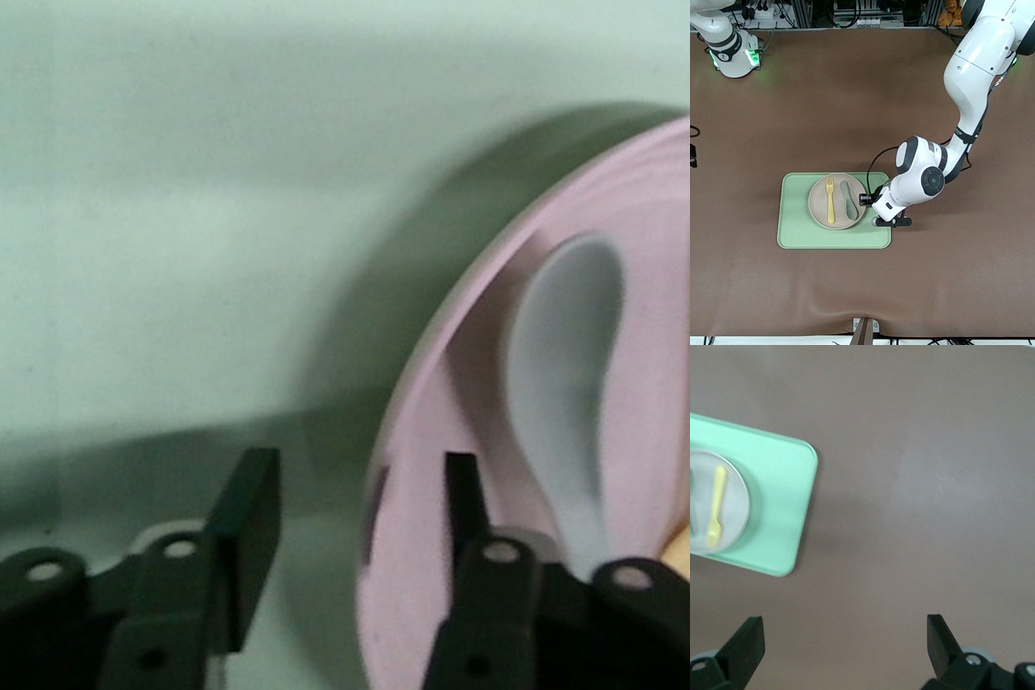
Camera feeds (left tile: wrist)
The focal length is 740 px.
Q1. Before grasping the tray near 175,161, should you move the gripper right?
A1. no

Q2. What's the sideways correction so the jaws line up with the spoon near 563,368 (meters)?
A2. 0.048 meters to the right

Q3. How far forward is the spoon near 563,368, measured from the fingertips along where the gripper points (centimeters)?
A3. 1.8 centimeters

